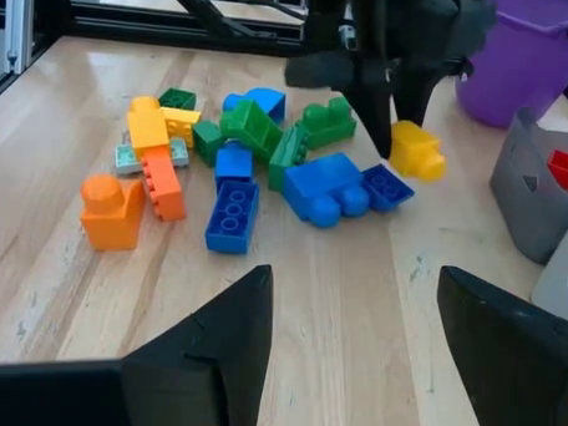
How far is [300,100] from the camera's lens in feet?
1.621

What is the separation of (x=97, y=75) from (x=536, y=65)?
1.628 feet

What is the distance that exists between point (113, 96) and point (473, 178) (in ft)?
1.339

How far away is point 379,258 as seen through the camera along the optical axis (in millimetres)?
329

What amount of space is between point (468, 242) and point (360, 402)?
177 mm

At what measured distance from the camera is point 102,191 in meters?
0.300

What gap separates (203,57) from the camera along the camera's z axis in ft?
1.818

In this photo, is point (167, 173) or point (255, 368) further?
point (167, 173)

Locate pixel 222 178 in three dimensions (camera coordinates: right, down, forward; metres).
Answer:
(-0.051, -0.029, 0.348)

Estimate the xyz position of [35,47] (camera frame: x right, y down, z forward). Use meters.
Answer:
(-0.310, -0.207, 0.535)

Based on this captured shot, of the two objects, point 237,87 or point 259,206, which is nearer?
point 259,206

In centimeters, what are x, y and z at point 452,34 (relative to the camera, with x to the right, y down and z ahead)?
(11.4, -12.1, 26.3)

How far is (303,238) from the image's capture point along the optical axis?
341mm

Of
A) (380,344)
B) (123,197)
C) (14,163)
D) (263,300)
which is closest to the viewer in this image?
(263,300)

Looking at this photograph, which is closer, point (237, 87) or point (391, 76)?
point (391, 76)

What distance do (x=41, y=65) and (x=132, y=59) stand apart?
103 mm

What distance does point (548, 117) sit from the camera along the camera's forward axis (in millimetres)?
501

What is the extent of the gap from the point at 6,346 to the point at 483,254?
1.173ft

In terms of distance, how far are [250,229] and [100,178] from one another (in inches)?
4.58

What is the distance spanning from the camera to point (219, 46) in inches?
22.22

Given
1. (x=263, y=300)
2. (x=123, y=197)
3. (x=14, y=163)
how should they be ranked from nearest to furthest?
(x=263, y=300) → (x=123, y=197) → (x=14, y=163)

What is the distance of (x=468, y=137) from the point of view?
45.7cm

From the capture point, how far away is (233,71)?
0.532 meters
